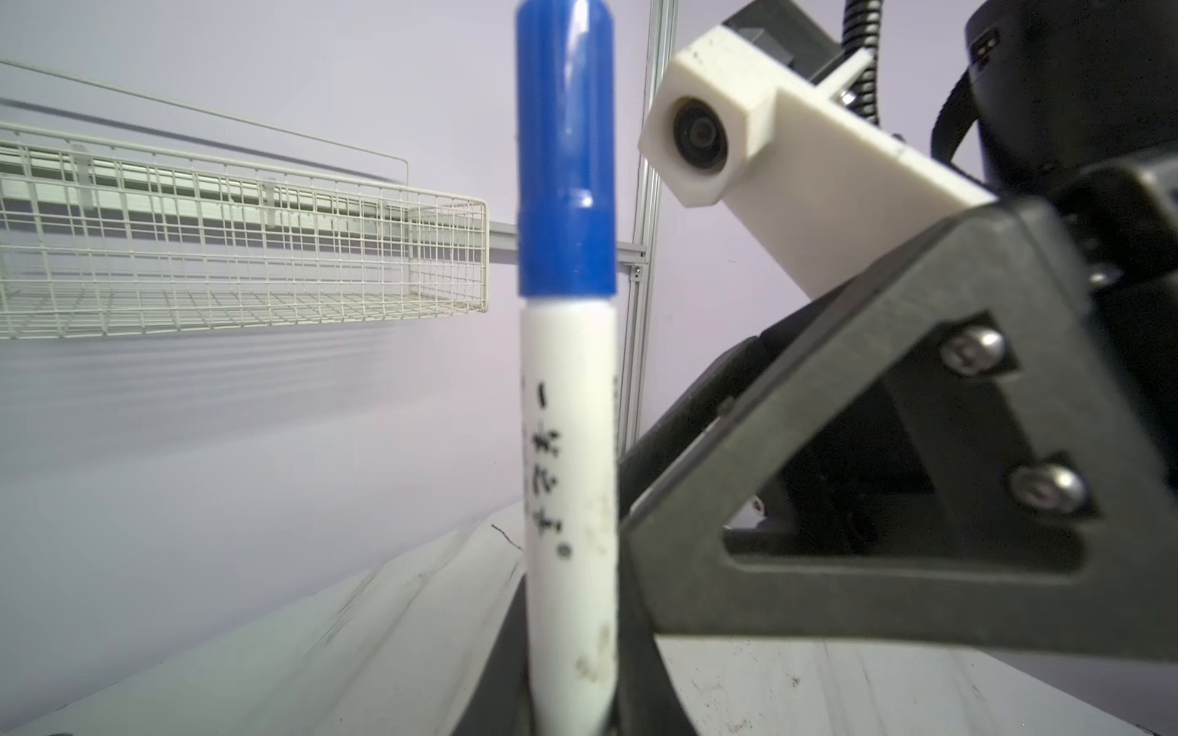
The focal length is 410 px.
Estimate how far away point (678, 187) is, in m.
0.123
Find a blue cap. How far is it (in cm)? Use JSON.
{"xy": [562, 29], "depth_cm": 4.8}
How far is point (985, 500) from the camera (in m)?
0.067
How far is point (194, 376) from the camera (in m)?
0.351
